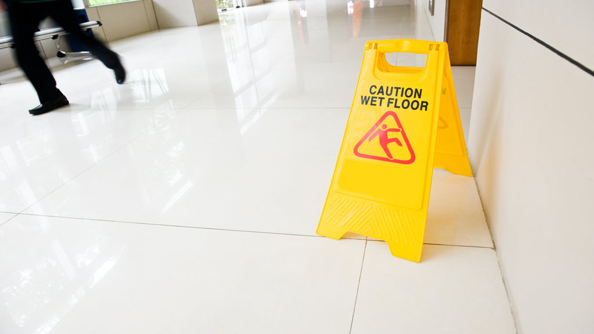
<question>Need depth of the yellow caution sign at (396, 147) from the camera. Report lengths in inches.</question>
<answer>Maybe 50.2 inches.</answer>
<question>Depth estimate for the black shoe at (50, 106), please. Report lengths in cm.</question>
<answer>I'd say 285.2 centimeters.</answer>
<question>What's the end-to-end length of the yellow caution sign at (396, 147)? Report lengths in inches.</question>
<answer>I'd put the yellow caution sign at (396, 147) at 22.7 inches.</answer>
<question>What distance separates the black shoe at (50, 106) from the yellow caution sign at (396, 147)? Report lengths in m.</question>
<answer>Straight line: 2.450 meters.</answer>
